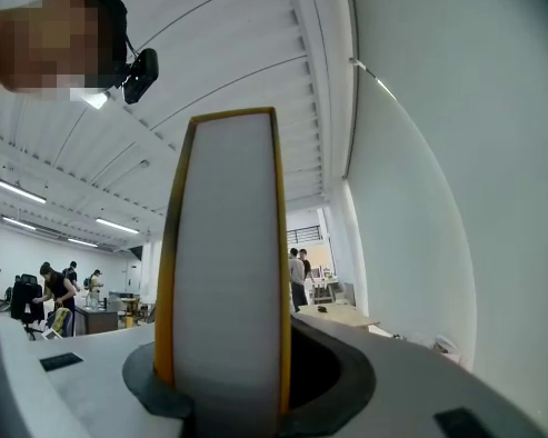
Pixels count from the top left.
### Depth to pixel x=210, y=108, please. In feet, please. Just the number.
4.9

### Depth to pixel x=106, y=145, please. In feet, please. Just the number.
4.8

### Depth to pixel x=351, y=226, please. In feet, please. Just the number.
7.5

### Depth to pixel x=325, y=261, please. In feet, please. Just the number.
18.0

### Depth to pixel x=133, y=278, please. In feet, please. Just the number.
14.1

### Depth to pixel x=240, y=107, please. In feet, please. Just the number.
5.2

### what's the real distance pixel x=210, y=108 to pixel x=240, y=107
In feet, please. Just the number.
1.0

